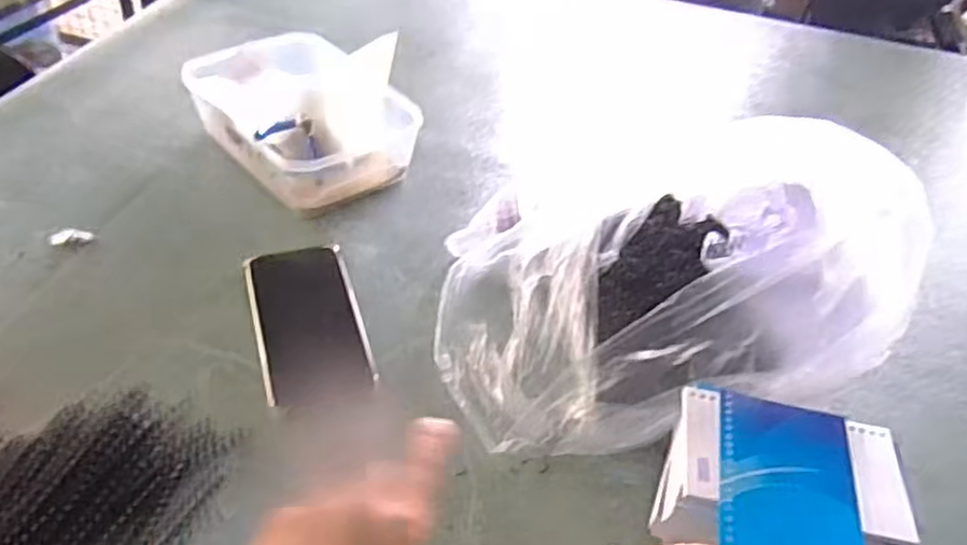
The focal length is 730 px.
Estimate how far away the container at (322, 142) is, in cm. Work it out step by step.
Edge pixels: (197, 115), (423, 117)
Actual span across the view: about 23.1 cm
Span in pixels = sqrt((423 - 197)^2 + (117 - 115)^2) = 226 px
Depth = focal length * actual span / span in pixels = 730 * 23.1 / 226 = 74.6 cm
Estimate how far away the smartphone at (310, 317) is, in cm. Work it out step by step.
Edge pixels: (296, 249), (325, 403)
Actual span across the view: about 12.5 cm
Span in pixels = sqrt((325 - 296)^2 + (403 - 249)^2) = 157 px
Depth = focal length * actual span / span in pixels = 730 * 12.5 / 157 = 58.1 cm
